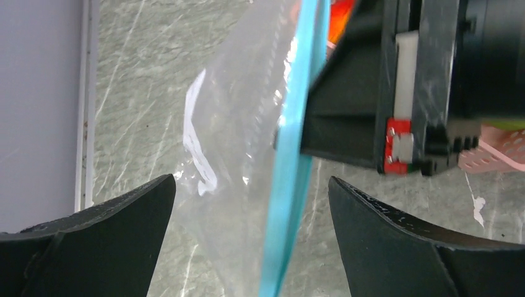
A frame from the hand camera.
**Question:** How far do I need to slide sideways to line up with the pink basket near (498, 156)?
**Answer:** The left-right offset of the pink basket near (498, 156) with respect to the end effector is 22 centimeters to the right.

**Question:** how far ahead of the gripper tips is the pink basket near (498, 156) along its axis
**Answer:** Looking down the gripper's axis, the fingertips are behind the pink basket near (498, 156) by 7 centimeters.

